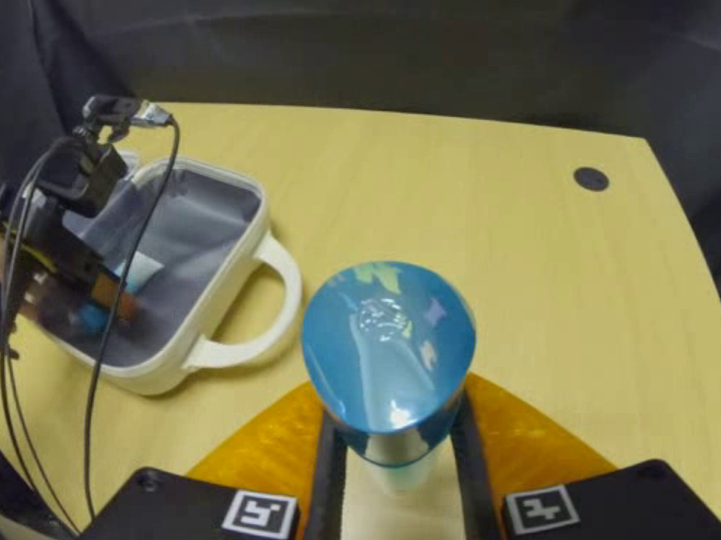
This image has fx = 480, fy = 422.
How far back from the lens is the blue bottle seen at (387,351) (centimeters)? 9 centimeters
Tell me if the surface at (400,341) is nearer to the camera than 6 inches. Yes
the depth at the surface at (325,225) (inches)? 22 inches
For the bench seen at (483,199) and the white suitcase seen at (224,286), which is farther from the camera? The bench
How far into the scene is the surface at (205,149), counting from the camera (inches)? 27 inches
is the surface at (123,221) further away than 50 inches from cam No
